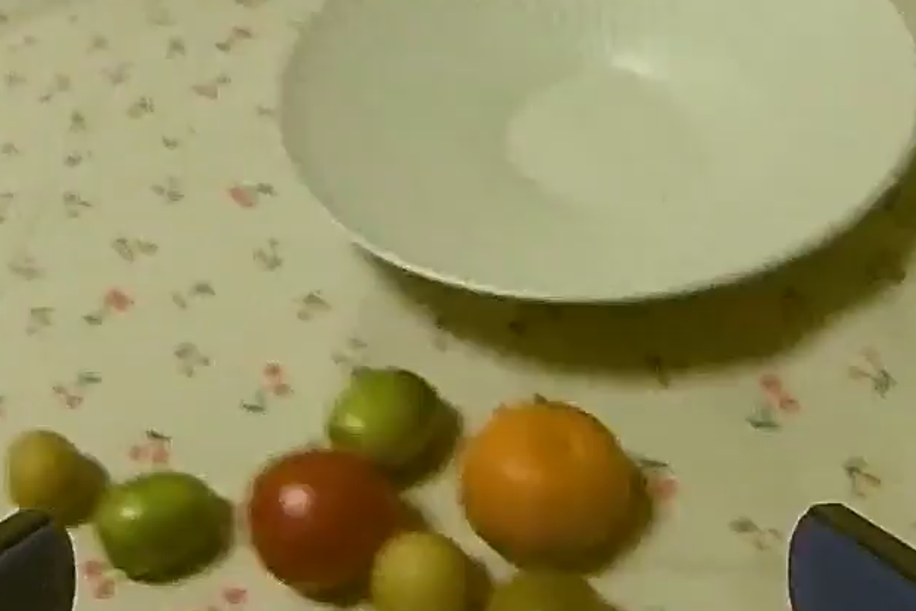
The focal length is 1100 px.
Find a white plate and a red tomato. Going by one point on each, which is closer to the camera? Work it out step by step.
White plate: pixel (576, 95), depth ≈ 39.1 cm
Red tomato: pixel (322, 508), depth ≈ 25.5 cm
Depths: 25.5 < 39.1
Answer: red tomato
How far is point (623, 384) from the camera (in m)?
0.30
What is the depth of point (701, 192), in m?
0.34
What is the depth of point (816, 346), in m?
0.31
